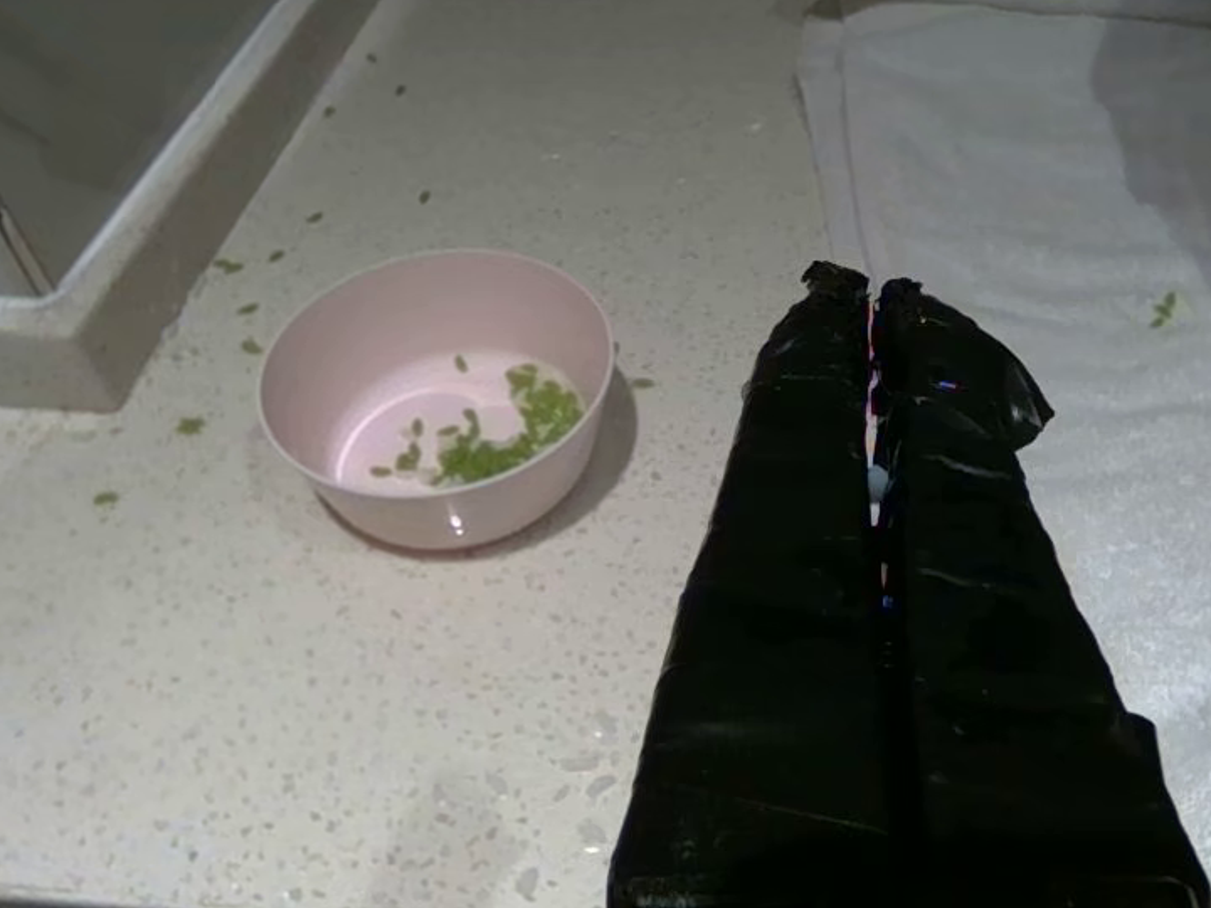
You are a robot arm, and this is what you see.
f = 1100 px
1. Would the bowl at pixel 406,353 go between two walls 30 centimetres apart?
Yes
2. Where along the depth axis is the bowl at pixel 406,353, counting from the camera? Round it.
That's 42 centimetres.
